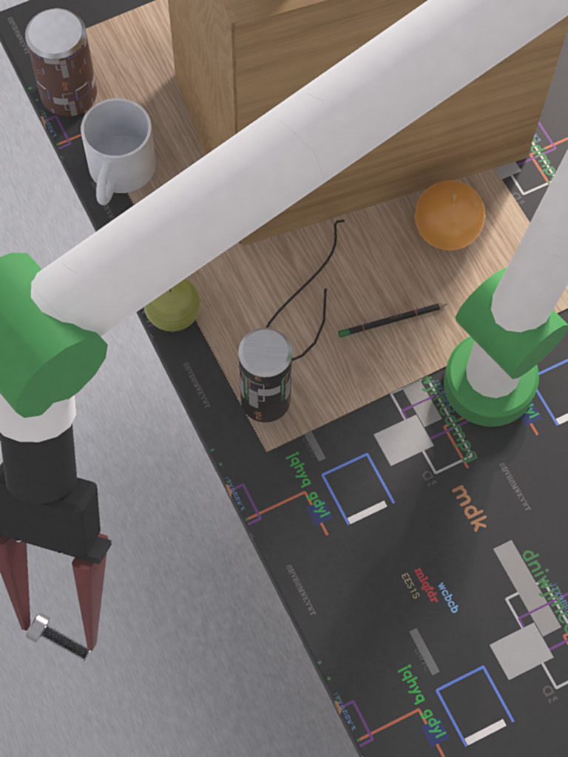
1. From the camera's point of view, is the can near (x=265, y=374) more than 0.7 m away? Answer yes or no.
Yes
2. Could you figure out which of the pencil near (x=390, y=319) and the bolt near (x=53, y=636) is farther away?
pencil
3. Please determine how far apart the surface at (x=223, y=121) and the can near (x=265, y=374) are. (Unit: meters) Just the number.
0.26
4. Determine the distance from the bolt near (x=53, y=636) to the pencil near (x=390, y=319). (Unit: meters) Just the number.
0.59
5. Check whether the distance from the camera to the surface at (x=467, y=109) is below 3.2 m. Answer yes or no.
Yes
6. the depth at the surface at (x=223, y=121)? (Unit: meters) Just the number.
1.47
7. Please report the distance between the lens and the surface at (x=466, y=104). (Unit: meters) Just the number.
1.52
